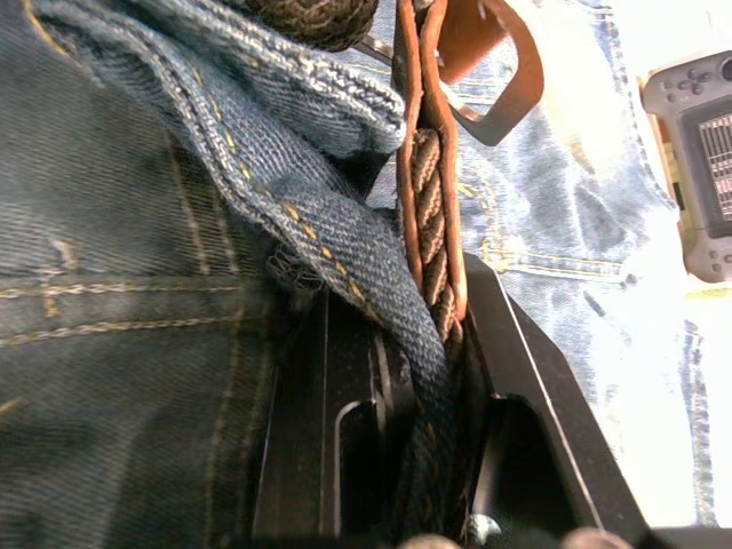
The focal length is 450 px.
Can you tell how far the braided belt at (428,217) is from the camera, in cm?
about 6.6cm
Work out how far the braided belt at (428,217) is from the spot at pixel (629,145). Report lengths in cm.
about 34.9cm
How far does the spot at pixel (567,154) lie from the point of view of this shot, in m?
about 0.250m
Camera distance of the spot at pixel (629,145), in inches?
about 13.4in
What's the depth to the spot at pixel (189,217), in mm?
about 92mm
